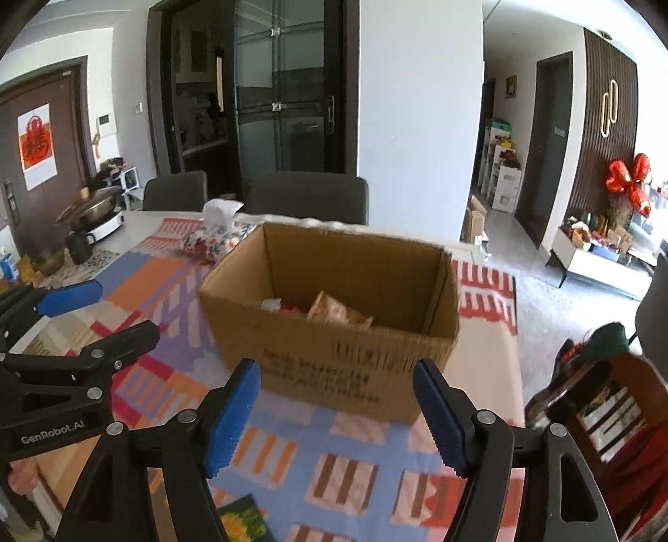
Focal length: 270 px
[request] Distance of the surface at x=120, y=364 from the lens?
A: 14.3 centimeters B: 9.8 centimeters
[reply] B
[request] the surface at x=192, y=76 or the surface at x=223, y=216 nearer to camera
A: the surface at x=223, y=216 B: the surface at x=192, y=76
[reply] A
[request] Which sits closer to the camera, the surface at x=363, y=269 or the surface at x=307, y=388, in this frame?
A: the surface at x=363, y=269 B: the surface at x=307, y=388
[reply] B
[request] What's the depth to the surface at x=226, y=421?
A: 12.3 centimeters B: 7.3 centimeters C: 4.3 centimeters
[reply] B
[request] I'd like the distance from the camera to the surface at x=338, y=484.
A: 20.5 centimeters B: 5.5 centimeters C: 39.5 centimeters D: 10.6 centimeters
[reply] A
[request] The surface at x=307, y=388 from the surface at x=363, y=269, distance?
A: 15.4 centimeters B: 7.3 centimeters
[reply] A
